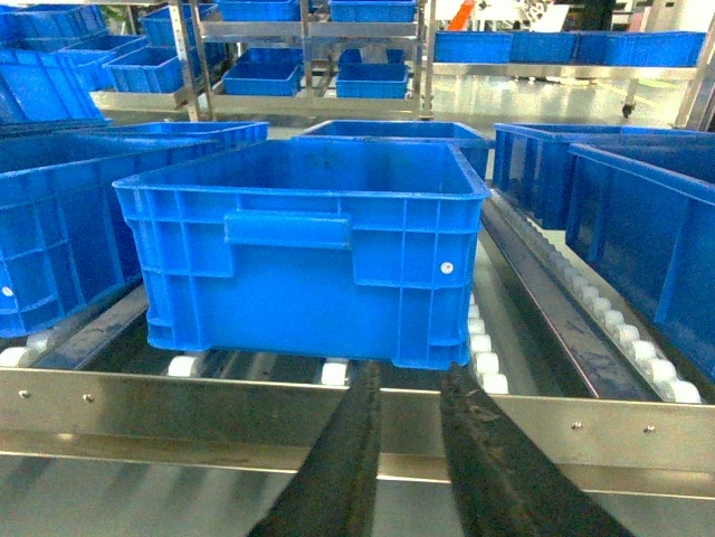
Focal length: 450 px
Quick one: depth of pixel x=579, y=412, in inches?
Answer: 13.9 inches
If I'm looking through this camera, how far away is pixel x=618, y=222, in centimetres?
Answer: 60.6 centimetres
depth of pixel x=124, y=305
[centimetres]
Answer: 48.2 centimetres
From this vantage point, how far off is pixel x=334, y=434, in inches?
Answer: 3.0 inches
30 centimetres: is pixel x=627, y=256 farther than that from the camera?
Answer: yes
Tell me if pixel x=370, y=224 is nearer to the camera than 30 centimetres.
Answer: no
